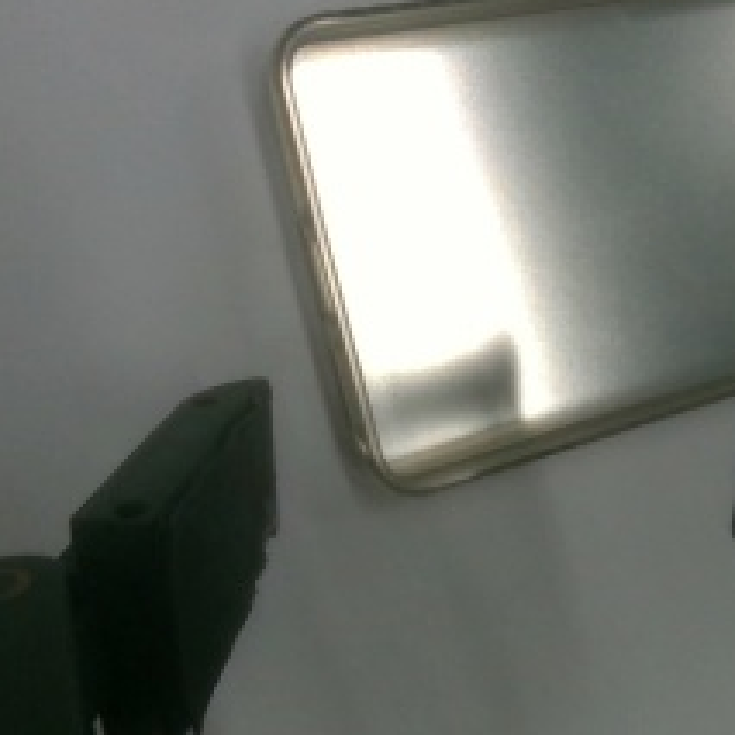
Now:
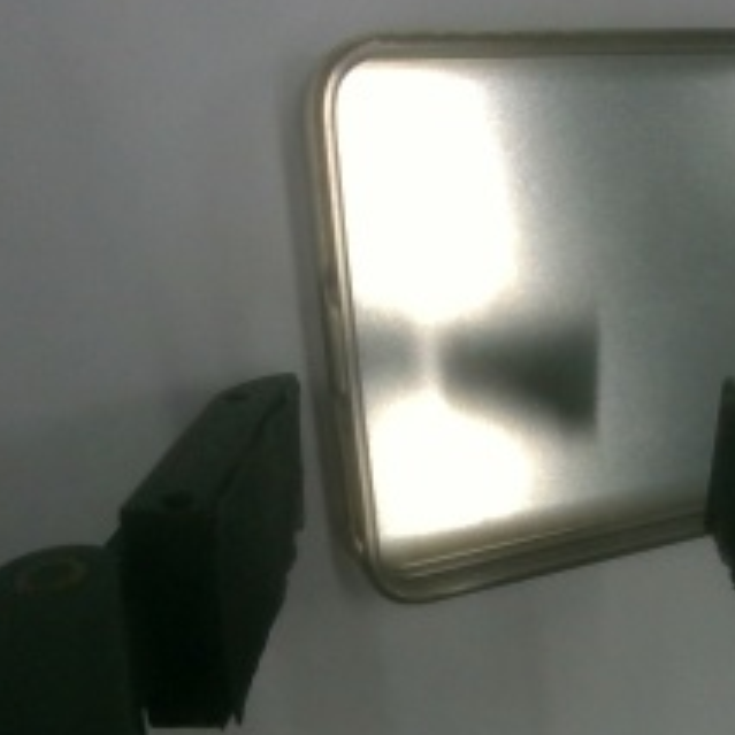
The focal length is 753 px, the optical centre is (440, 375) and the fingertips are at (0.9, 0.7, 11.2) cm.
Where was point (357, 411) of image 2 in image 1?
[345, 328]
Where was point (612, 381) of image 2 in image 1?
[569, 291]
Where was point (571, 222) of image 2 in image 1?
[509, 158]
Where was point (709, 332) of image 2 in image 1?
[645, 240]
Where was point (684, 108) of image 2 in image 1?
[593, 51]
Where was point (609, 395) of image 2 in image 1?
[567, 304]
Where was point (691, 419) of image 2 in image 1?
[645, 319]
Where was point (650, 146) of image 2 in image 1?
[569, 87]
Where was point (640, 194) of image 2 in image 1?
[566, 129]
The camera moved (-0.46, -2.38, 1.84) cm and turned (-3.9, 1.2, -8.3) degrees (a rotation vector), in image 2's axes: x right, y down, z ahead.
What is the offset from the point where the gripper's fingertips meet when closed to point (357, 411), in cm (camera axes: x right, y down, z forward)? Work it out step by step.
Match in image 1: (345, 328)
Lens distortion: small
Without the rotation = (345, 328) rotated by (3.9, -1.2, 8.3) degrees = (340, 262)
Disparity in y = 262 - 411 = -149 px
Pixels from centre = 262 - 375 = -113 px
Depth = (focal length · move down - pixels from centre · move ahead) / disparity = (753 · (-2.38) - (-113) · 1.84) / (-149) = (-1792.14 - (-207.92)) / (-149) = -1584.22 / (-149) = 10.6 cm
Right of the camera = (x - centre x) · depth / focal length = (357 - 440) · 10.6 / 753 = -1.2 cm
Down from the camera = (y - centre y) · depth / focal length = (411 - 375) · 10.6 / 753 = 0.5 cm
Offset = (right, down, depth) - fingertips = (-1.2, 0.5, 10.6) - (0.9, 0.7, 11.2) = (-2.1, -0.2, -0.6) cm
Between the fingers? maybe
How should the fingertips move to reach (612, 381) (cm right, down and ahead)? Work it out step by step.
Match in image 1: (569, 291)
Lens distortion: small
Without the rotation = (569, 291) rotated by (3.9, -1.2, 8.3) degrees = (569, 258)
Disparity in y = 258 - 381 = -123 px
Pixels from centre = 258 - 375 = -117 px
Depth = (focal length · move down - pixels from centre · move ahead) / disparity = (753 · (-2.38) - (-117) · 1.84) / (-123) = (-1792.14 - (-215.28)) / (-123) = -1576.86 / (-123) = 12.8 cm
Right of the camera = (x - centre x) · depth / focal length = (612 - 440) · 12.8 / 753 = 2.9 cm
Down from the camera = (y - centre y) · depth / focal length = (381 - 375) · 12.8 / 753 = 0.1 cm
Offset = (right, down, depth) - fingertips = (2.9, 0.1, 12.8) - (0.9, 0.7, 11.2) = (2.0, -0.6, 1.6) cm
Between the fingers? no
